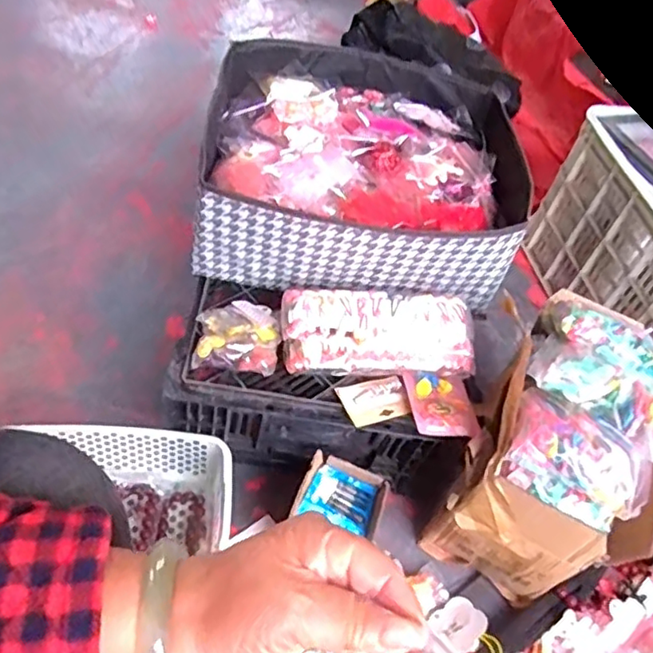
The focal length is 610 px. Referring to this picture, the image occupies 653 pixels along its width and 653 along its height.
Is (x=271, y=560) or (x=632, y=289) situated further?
(x=632, y=289)

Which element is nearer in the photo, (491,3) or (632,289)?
(632,289)

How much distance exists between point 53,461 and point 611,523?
56.0cm

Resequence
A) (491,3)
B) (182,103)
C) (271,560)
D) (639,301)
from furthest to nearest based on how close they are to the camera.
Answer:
(491,3), (182,103), (639,301), (271,560)

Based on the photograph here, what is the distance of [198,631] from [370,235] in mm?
505

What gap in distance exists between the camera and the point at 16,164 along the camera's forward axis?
1207 millimetres

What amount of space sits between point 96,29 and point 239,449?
1.168 meters

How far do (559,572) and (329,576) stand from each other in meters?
0.530

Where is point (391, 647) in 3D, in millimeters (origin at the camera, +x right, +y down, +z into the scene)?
(27, 133, 254)

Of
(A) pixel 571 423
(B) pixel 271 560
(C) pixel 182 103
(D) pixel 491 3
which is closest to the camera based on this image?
(B) pixel 271 560

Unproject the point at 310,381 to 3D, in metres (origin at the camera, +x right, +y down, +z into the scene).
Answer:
(-0.020, 0.069, 0.765)

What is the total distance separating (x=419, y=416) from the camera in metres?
0.724

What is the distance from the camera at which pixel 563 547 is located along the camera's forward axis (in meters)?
0.654

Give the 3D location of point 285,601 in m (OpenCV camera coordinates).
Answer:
(-0.016, 0.110, 0.245)

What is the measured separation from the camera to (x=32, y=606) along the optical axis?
0.244 m

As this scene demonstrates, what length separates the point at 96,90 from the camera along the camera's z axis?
132.2cm

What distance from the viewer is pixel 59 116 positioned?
1287 millimetres

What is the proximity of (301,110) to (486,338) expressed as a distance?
0.560 metres

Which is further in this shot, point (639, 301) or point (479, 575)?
point (639, 301)

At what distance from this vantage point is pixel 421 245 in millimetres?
703

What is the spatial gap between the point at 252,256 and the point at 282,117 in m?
0.186

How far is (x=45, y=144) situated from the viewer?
1.247 m

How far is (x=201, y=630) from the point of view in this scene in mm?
250
